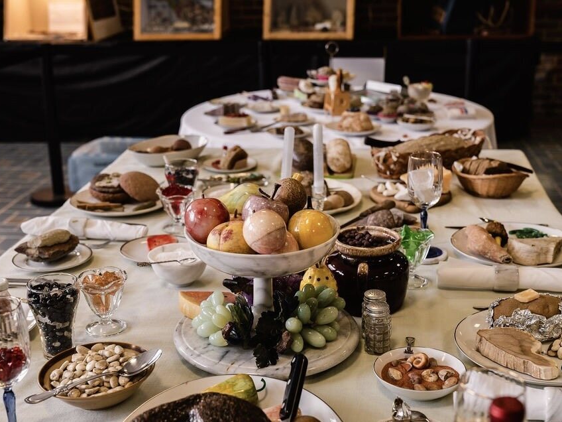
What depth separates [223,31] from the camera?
6092 millimetres

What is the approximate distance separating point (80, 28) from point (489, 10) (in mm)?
3445

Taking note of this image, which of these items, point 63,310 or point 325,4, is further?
point 325,4

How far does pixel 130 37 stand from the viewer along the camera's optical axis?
625 cm

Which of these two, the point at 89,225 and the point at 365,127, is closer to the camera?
the point at 89,225

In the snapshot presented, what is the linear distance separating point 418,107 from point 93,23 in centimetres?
357

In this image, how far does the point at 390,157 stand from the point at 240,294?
111 cm

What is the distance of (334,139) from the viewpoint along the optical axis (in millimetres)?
2475

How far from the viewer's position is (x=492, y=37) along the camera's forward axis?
576cm

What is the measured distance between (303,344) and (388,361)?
15cm

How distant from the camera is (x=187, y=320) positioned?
137cm

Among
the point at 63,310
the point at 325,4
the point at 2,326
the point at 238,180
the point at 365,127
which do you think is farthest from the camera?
the point at 325,4

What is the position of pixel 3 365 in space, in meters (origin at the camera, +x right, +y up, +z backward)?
(-0.40, -0.22, -1.03)

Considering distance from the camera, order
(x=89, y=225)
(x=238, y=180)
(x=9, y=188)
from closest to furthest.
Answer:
(x=89, y=225) → (x=238, y=180) → (x=9, y=188)

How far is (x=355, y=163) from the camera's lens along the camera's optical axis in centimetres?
253

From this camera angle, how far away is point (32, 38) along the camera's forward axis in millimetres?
5953

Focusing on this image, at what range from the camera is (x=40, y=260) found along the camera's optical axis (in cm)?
168

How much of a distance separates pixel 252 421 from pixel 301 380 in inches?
5.6

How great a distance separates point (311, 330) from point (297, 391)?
250 millimetres

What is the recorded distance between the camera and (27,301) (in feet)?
4.44

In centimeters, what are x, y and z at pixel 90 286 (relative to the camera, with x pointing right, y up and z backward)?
(-37, -14, -137)

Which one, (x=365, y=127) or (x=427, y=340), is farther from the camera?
(x=365, y=127)

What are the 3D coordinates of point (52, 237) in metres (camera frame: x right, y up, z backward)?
(-0.55, -0.06, -1.69)
